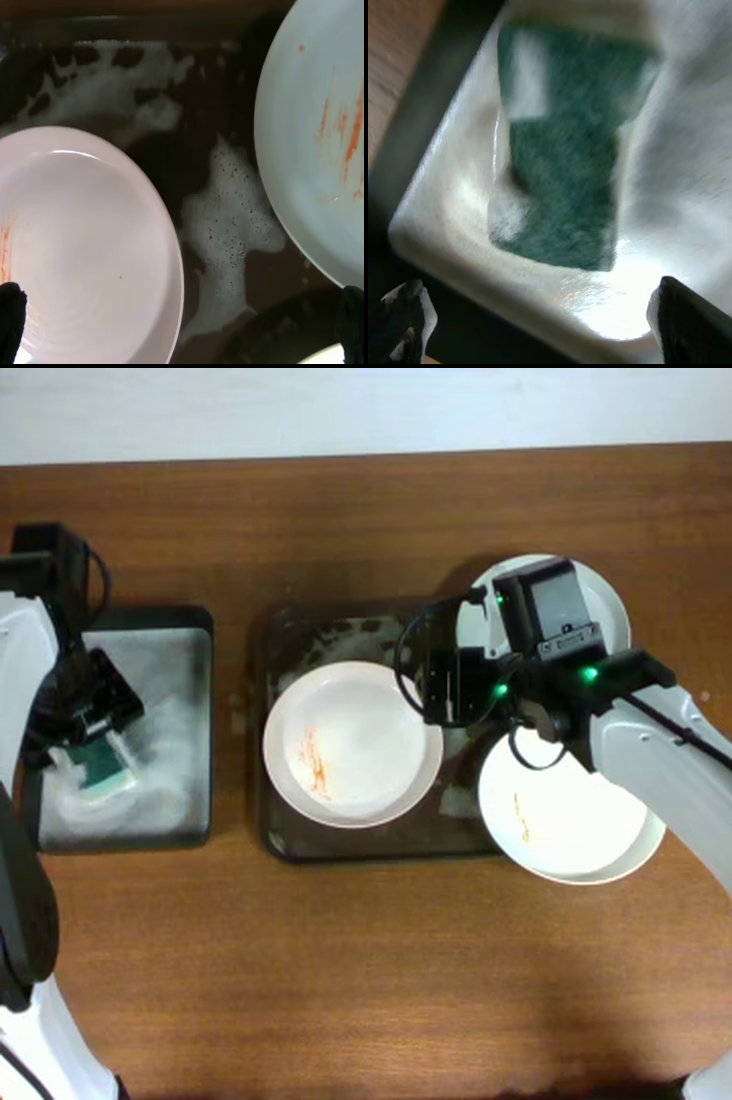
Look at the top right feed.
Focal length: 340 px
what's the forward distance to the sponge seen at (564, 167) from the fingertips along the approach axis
1.6 in
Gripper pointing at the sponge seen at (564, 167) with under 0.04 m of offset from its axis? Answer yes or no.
Yes
